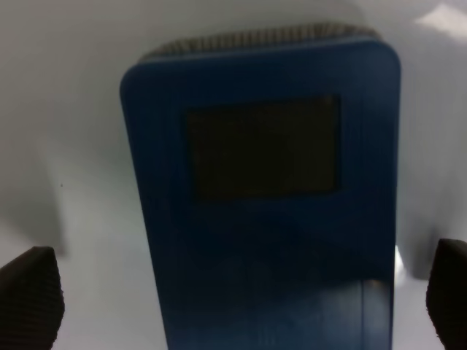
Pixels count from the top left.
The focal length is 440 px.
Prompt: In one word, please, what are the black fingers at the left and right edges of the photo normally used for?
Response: Gripping

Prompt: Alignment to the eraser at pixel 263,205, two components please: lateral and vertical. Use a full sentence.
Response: The alignment correction needed for the eraser at pixel 263,205 in the gripper's own frame is 2 millimeters right and 32 millimeters up.

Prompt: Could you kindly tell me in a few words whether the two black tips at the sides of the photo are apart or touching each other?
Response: They are apart

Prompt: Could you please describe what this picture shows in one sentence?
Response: A dark blue, rounded rectangular object with a darker rectangle on its face and a ridged edge at the top is on a pale surface, with black tips visible at the left and right edges of the photo.

